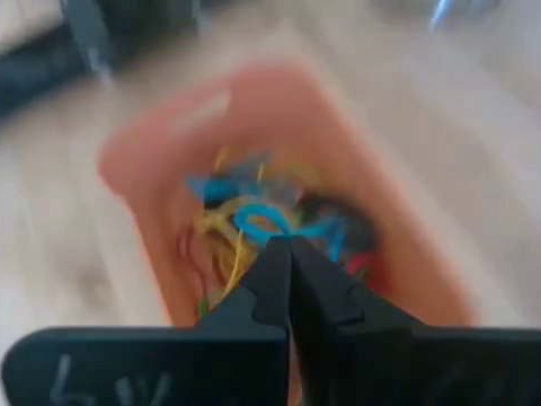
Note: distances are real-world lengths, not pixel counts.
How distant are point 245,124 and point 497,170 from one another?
0.180 metres

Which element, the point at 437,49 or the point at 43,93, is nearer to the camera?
the point at 437,49

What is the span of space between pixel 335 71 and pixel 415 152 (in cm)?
9.6

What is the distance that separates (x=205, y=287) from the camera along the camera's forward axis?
0.253 meters

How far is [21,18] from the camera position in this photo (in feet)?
1.247

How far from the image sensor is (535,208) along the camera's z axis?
254mm

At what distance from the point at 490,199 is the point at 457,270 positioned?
5.7 cm

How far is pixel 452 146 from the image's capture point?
276 mm

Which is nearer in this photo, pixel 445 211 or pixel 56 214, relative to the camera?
pixel 445 211

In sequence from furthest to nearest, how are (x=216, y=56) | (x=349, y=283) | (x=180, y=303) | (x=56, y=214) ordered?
1. (x=216, y=56)
2. (x=56, y=214)
3. (x=180, y=303)
4. (x=349, y=283)

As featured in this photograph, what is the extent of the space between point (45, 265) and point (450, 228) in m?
0.300

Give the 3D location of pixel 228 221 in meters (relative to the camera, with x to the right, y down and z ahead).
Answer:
(-0.028, 0.012, 0.239)

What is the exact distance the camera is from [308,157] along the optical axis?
0.268 meters

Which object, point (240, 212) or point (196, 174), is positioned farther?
point (196, 174)

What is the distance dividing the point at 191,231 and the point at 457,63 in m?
0.248

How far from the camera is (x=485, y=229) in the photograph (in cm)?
25.2

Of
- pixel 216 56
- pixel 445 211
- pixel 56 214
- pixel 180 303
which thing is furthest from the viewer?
pixel 216 56

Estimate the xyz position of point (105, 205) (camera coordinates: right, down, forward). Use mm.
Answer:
(-134, 2, 288)

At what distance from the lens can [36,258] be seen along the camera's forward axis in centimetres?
27.8

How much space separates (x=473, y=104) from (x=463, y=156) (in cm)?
4.6

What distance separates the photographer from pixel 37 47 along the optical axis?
332mm

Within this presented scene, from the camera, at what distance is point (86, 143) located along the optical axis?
313 mm

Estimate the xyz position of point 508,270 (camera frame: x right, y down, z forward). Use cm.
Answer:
(15.1, 4.3, 24.1)
